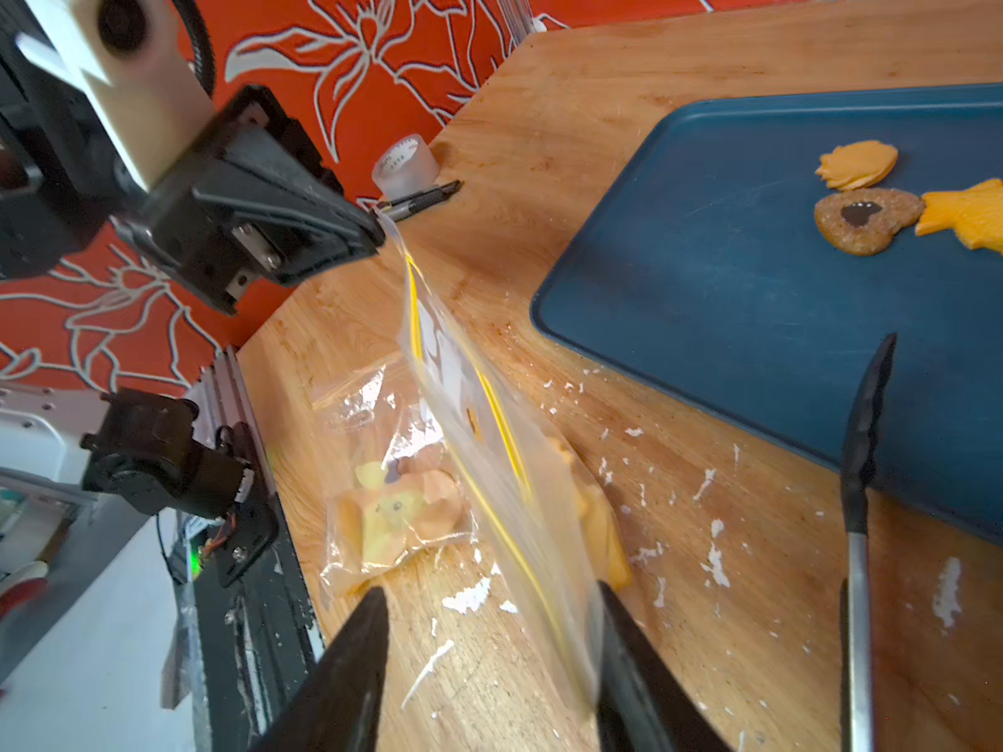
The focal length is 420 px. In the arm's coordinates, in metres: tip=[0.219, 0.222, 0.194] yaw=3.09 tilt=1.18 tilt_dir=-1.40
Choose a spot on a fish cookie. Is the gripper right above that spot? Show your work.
Fish cookie: pixel (860, 217)
Going straight down, the gripper lands at: (650, 671)
Gap right in the image ~ 0.183 m
Gap up in the image ~ 0.220 m
Image right, in the arm's axes = (cos(yaw), sin(yaw)) = (cos(3.09), sin(3.09)) = (-0.999, 0.052)
Image up, in the arm's axes = (-sin(yaw), cos(yaw)) = (-0.052, -0.999)
Move = gap right * image right + gap up * image up = 0.183 * (-0.999, 0.052) + 0.220 * (-0.052, -0.999) = (-0.194, -0.210) m
New position = tip + move = (0.219, 0.222) + (-0.194, -0.210) = (0.025, 0.012) m
Distance to move = sqrt((-0.194)**2 + (-0.210)**2) = 0.286 m
Lined up (within 0.02 m)? 0.286 >= 0.02, so no
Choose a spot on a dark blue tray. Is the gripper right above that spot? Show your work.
Dark blue tray: pixel (701, 288)
Going straight down, the gripper lands at: (650, 671)
Gap right in the image ~ 0.087 m
Gap up in the image ~ 0.219 m
Image right, in the arm's axes = (cos(yaw), sin(yaw)) = (cos(3.09), sin(3.09)) = (-0.999, 0.052)
Image up, in the arm's axes = (-sin(yaw), cos(yaw)) = (-0.052, -0.999)
Move = gap right * image right + gap up * image up = 0.087 * (-0.999, 0.052) + 0.219 * (-0.052, -0.999) = (-0.098, -0.214) m
New position = tip + move = (0.219, 0.222) + (-0.098, -0.214) = (0.121, 0.008) m
Distance to move = sqrt((-0.098)**2 + (-0.214)**2) = 0.235 m
Lined up (within 0.02 m)? 0.235 >= 0.02, so no
